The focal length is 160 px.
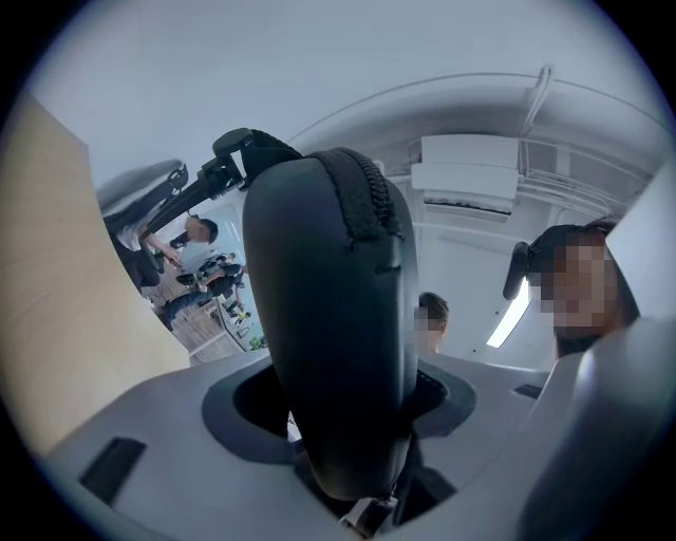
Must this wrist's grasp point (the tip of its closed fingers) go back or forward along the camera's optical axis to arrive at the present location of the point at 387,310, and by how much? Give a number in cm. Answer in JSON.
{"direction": "back", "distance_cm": 5.3}

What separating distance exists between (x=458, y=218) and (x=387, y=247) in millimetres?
1907

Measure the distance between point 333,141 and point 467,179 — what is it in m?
1.52

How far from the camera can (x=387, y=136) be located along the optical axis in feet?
5.16

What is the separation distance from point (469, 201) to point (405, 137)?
1021mm

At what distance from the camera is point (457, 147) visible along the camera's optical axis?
0.97 m

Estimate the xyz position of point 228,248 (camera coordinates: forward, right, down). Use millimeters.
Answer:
(4340, -3392, -597)

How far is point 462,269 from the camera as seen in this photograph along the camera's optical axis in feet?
6.49

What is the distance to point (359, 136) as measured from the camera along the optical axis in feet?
5.27

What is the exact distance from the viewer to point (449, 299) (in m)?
2.27

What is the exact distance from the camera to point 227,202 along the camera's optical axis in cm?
414.6

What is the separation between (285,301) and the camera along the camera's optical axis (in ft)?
0.20

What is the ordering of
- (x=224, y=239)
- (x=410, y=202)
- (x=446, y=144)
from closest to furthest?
(x=446, y=144) < (x=410, y=202) < (x=224, y=239)

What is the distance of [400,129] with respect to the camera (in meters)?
1.37

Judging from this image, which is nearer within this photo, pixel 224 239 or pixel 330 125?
pixel 330 125

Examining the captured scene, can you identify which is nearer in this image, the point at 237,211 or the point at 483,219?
the point at 483,219

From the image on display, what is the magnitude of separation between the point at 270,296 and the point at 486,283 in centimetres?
270.7

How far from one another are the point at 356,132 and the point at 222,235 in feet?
15.24

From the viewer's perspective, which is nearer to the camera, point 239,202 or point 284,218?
point 284,218

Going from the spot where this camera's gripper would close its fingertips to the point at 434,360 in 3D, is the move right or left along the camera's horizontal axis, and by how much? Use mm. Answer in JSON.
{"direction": "right", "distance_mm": 45}

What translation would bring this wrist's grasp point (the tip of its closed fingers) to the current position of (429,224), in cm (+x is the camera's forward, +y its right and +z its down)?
(157.3, 104.2, -56.2)

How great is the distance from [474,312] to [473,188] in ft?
6.32

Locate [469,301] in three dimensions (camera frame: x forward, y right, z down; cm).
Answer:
(203.4, 200.5, 51.6)

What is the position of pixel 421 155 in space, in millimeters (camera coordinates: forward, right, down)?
(1240, 791, -1073)

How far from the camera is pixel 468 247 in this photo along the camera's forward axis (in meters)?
1.81

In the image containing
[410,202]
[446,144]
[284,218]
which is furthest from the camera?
[410,202]

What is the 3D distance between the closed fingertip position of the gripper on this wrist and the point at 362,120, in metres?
1.70
